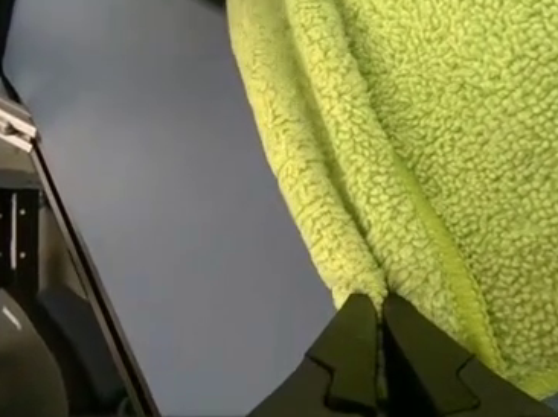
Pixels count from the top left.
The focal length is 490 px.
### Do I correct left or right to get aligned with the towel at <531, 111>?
Right

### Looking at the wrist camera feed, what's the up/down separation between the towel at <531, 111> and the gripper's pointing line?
Up 44 mm

